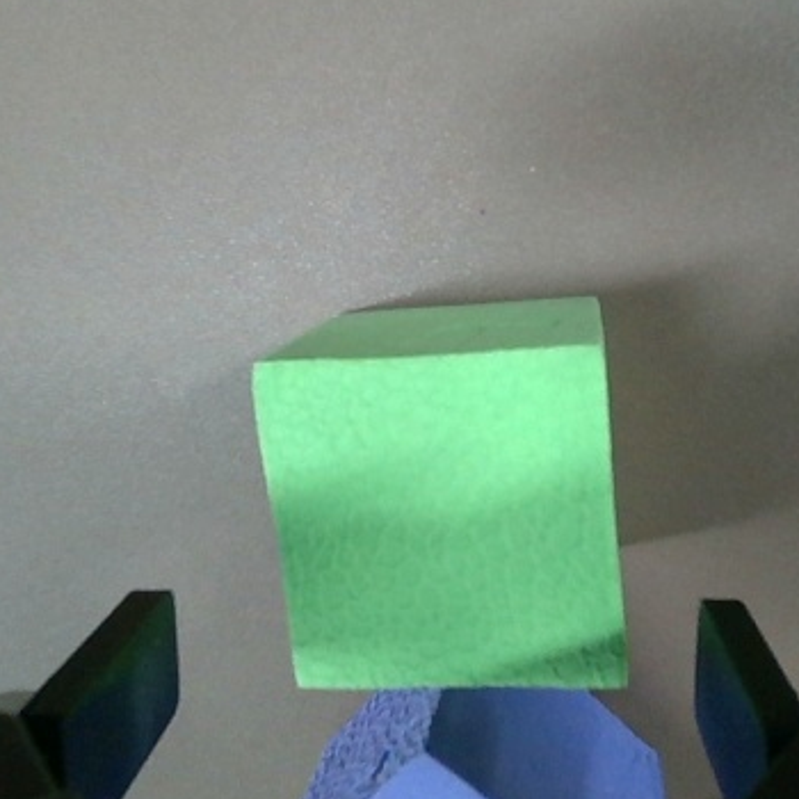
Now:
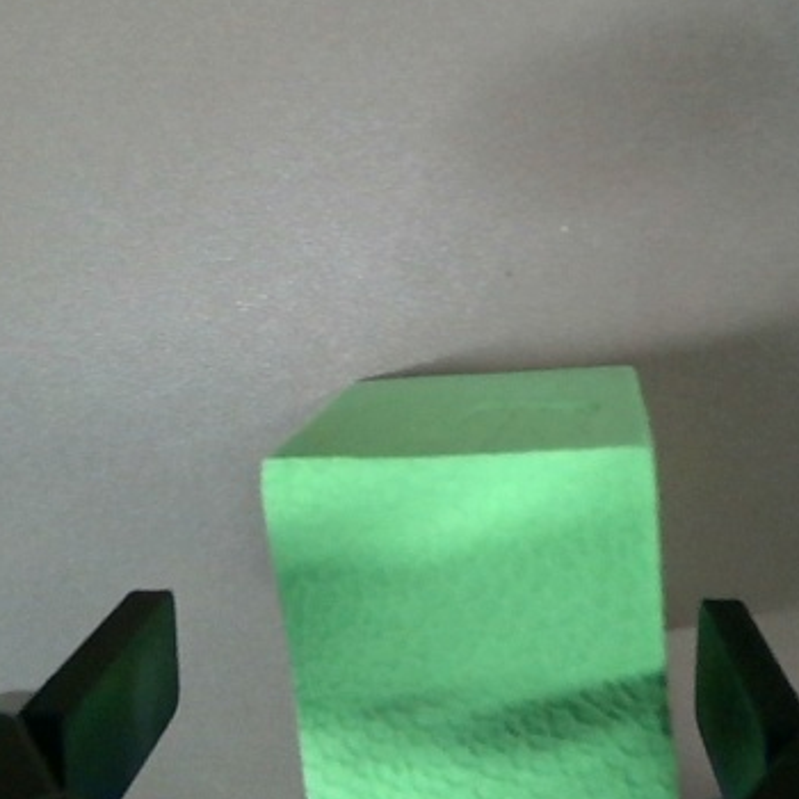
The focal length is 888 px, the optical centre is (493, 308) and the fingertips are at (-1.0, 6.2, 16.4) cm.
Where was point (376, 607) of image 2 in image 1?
[356, 500]
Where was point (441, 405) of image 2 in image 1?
[417, 325]
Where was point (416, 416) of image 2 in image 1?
[394, 333]
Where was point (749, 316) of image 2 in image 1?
[704, 250]
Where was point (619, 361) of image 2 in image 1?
[583, 293]
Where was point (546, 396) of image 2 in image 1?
[514, 317]
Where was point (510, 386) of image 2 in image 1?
[481, 312]
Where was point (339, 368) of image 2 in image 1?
[324, 302]
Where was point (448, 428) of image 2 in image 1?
[423, 339]
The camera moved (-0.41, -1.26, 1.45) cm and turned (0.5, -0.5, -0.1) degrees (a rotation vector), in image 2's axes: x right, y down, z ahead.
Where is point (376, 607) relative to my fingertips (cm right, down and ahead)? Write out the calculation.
Match in image 1: (356, 500)
Lens distortion: small
Without the rotation = (356, 500) rotated by (-0.5, 0.5, 0.1) degrees = (363, 508)
Disparity in y = 508 − 607 = -99 px
Pixels from centre = 508 − 308 = 200 px
Depth = (focal length × move down − pixels from centre × move ahead) ÷ disparity = (888 × (-1.26) − 200 × 1.45) ÷ (-99) = (-1118.88 − 290) ÷ (-99) = -1408.88 ÷ (-99) = 14.2 cm
Right of the camera = (x − centre x) × depth ÷ focal length = (376 − 493) × 14.2 ÷ 888 = -1.9 cm
Down from the camera = (y − centre y) × depth ÷ focal length = (607 − 308) × 14.2 ÷ 888 = 4.8 cm
From the fingertips = (right, down, depth) − fingertips = (-1.9, 4.8, 14.2) − (-1.0, 6.2, 16.4) = (-0.9, -1.4, -2.2) cm
Would the fingertips close on that exact spot? maybe
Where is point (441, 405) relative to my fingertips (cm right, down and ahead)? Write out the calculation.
Match in image 1: (417, 325)
Lens distortion: small
Without the rotation = (417, 325) rotated by (-0.5, 0.5, 0.1) degrees = (425, 333)
Disparity in y = 333 − 405 = -72 px
Pixels from centre = 333 − 308 = 25 px
Depth = (focal length × move down − pixels from centre × move ahead) ÷ disparity = (888 × (-1.26) − 25 × 1.45) ÷ (-72) = (-1118.88 − 36.25) ÷ (-72) = -1155.13 ÷ (-72) = 16.0 cm
Right of the camera = (x − centre x) × depth ÷ focal length = (441 − 493) × 16.0 ÷ 888 = -0.9 cm
Down from the camera = (y − centre y) × depth ÷ focal length = (405 − 308) × 16.0 ÷ 888 = 1.7 cm
From the fingertips = (right, down, depth) − fingertips = (-0.9, 1.7, 16.0) − (-1.0, 6.2, 16.4) = (0.1, -4.5, -0.4) cm
Would the fingertips close on that exact spot? no
